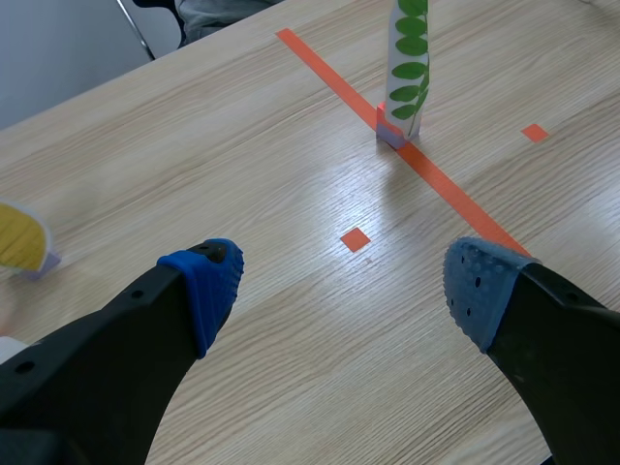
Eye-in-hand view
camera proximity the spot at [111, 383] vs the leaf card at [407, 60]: the spot at [111, 383]
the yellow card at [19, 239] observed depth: 12.7 inches
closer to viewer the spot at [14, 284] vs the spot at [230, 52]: the spot at [14, 284]
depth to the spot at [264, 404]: 11.2 inches
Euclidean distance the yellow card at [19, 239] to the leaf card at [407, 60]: 14.2 inches
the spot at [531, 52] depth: 17.2 inches
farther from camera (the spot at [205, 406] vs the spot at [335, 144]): the spot at [335, 144]
